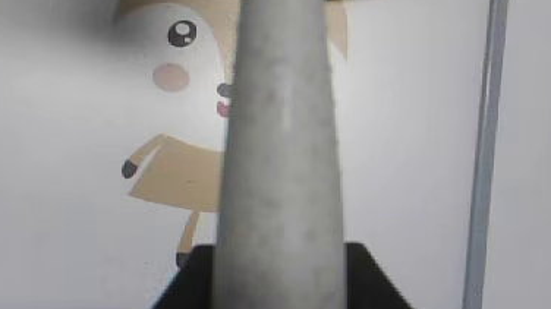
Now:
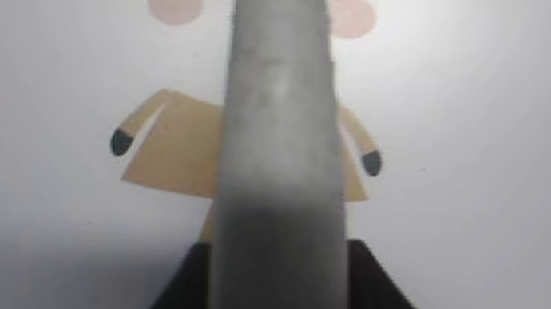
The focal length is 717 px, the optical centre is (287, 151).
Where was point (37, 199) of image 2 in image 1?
[68, 209]
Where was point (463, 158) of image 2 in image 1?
[356, 185]
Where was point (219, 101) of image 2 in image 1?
[199, 144]
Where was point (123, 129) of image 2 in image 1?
[131, 160]
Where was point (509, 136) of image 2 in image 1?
[383, 172]
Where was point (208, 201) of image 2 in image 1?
[189, 212]
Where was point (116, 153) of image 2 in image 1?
[125, 176]
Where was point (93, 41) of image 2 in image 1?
[113, 101]
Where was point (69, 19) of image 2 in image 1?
[97, 86]
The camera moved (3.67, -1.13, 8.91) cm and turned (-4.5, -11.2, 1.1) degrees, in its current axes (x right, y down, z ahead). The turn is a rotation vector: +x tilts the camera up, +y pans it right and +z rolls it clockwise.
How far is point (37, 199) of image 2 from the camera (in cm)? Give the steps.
In image 1: (68, 209)
Lens distortion: small
With the camera's turn undone = (68, 209) rotated by (4.5, 11.2, -1.1) degrees = (215, 154)
Disparity in x = 215 - 37 = 178 px
Pixels from centre = 215 - 287 = -72 px
Depth = (focal length · move right - pixels from centre · move ahead) / disparity = (717 · 3.67 - (-72) · 8.91) / 178 = (2631.39 - (-641.52)) / 178 = 3272.91 / 178 = 18.4 cm
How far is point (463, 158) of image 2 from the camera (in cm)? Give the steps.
In image 1: (356, 185)
Lens distortion: small
With the camera's turn undone = (356, 185) rotated by (4.5, 11.2, -1.1) degrees = (502, 126)
Disparity in x = 502 - 463 = 39 px
Pixels from centre = 502 - 287 = 215 px
Depth = (focal length · move right - pixels from centre · move ahead) / disparity = (717 · 3.67 - 215 · 8.91) / 39 = (2631.39 - 1915.65) / 39 = 715.74 / 39 = 18.4 cm
